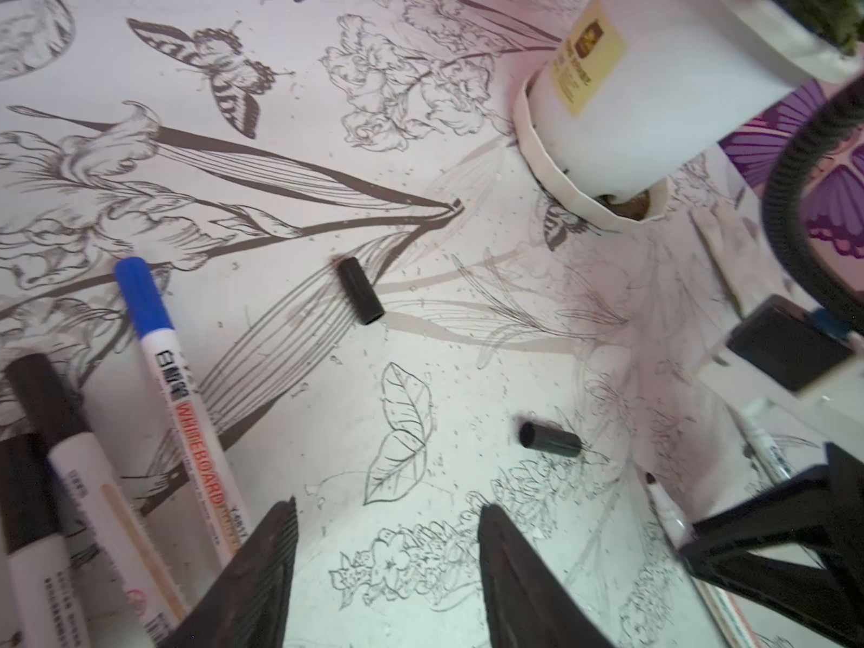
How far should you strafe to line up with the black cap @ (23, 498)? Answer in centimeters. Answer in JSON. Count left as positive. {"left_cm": 11.9}
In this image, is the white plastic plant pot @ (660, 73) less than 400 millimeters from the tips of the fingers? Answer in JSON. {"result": true}
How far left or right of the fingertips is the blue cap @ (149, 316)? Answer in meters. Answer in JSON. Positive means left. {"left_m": 0.097}
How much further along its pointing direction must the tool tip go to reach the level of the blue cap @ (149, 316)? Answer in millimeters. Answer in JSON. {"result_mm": 76}
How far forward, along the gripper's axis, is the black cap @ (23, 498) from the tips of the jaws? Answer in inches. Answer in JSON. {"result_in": 0.9}
